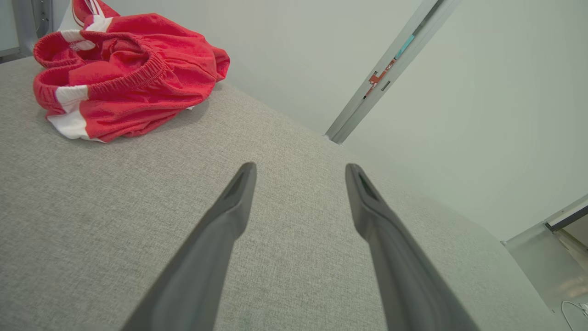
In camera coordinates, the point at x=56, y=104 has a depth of 181 mm.
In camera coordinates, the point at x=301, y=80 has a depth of 706 mm.
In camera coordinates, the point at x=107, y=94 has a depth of 202 mm.
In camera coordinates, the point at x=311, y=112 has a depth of 763 mm.
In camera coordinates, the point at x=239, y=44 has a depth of 664 mm.
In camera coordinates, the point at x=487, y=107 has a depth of 689 mm.
